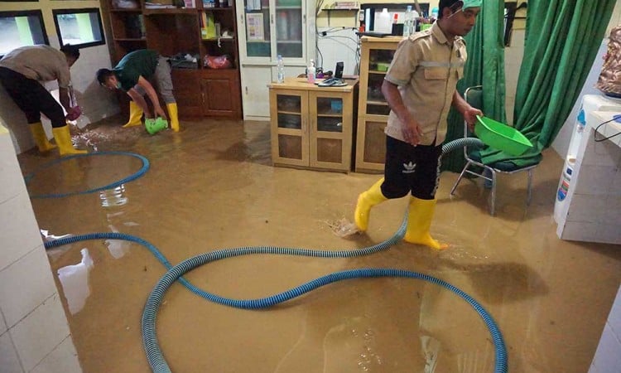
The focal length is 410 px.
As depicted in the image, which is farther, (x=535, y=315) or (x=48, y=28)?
(x=48, y=28)

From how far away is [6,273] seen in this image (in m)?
1.16

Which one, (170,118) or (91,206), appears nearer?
(91,206)

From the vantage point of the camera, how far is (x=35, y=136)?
13.3 feet

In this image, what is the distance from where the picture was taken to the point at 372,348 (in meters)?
1.78

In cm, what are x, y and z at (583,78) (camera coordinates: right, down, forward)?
(187, -74, 281)

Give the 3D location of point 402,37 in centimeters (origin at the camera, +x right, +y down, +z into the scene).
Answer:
(72, -115, 317)

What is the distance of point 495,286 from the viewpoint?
217cm

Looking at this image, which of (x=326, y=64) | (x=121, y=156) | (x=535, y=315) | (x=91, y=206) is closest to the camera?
(x=535, y=315)

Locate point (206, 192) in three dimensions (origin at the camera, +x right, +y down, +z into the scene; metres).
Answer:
(-0.82, 0.05, 3.24)

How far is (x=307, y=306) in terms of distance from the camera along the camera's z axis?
2020mm

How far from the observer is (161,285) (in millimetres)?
2096

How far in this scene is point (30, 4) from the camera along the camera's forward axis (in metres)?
4.02

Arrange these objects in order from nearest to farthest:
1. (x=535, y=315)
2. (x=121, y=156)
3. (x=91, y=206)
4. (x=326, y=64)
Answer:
1. (x=535, y=315)
2. (x=91, y=206)
3. (x=121, y=156)
4. (x=326, y=64)

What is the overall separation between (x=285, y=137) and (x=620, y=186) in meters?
2.44

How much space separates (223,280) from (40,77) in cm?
293

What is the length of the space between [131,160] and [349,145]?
6.81 ft

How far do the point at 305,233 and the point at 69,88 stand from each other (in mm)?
3433

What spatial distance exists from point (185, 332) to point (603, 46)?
382cm

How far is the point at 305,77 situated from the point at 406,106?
6.17 ft

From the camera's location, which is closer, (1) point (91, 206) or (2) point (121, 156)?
(1) point (91, 206)

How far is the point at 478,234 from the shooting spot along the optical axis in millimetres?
2650

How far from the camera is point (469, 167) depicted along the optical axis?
11.5 feet
